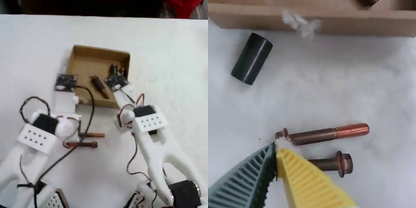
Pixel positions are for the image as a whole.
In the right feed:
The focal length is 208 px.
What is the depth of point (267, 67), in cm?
17.4
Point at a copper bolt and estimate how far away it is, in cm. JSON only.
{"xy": [324, 135], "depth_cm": 16.9}
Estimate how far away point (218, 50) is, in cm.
17.0
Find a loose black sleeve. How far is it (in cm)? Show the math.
Location: (252, 57)
Edge pixels: (240, 80), (263, 37)
Size in pixels = √((263 - 240)² + (80 - 37)²) = 49 px
Physical size ≈ 3.6 cm
Distance from the camera = focal length · physical size / size in pixels = 208 · 3.6 / 49 = 15.3 cm
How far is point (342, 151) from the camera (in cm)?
18.3
